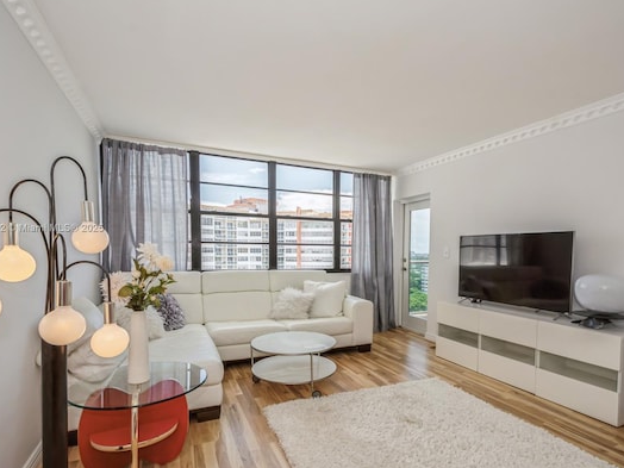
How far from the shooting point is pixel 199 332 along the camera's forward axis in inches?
133

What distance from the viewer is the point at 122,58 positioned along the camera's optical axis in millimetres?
2299

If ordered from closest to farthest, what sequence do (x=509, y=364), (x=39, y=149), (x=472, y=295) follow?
(x=39, y=149)
(x=509, y=364)
(x=472, y=295)

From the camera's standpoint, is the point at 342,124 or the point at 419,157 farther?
the point at 419,157

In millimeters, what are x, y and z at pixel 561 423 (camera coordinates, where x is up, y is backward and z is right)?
(-1341, -2443, 1771)

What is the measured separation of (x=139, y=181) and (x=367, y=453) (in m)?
3.49

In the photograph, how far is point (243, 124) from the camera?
11.4 ft

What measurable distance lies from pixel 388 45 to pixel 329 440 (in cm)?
242

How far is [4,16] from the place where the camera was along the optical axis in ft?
5.65

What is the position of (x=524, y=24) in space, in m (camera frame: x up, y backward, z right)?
(1.10, -1.78, 1.11)

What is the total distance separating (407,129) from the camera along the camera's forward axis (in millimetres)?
3467

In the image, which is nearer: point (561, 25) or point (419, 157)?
point (561, 25)

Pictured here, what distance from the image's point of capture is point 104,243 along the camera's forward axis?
172cm

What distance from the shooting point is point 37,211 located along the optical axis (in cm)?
210

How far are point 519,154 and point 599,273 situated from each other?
132cm

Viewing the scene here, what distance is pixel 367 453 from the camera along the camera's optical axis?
2110 mm

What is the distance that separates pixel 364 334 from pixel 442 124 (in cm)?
246

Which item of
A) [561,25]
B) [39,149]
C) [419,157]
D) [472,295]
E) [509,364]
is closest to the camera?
[561,25]

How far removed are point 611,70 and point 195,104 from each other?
304 cm

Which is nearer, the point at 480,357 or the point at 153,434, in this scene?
the point at 153,434

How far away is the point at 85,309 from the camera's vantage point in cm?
249

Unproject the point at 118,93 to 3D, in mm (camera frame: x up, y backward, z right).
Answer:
(1097, -2847, -1501)

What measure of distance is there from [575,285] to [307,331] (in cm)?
248
